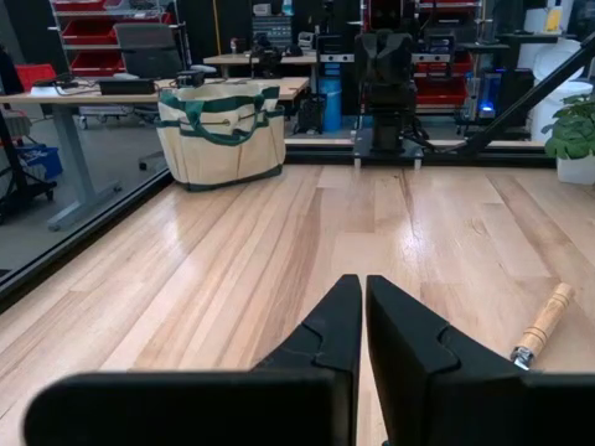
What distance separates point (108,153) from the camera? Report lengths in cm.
Approx. 404.5 centimetres.
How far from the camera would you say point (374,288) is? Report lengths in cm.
Approx. 9.3 centimetres.
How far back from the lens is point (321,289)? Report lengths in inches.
Approx. 15.5 inches.
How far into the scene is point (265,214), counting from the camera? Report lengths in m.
Approx. 0.560 metres.
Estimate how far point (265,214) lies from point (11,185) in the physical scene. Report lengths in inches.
Approx. 111.5 inches.
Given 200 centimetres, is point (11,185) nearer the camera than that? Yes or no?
No.
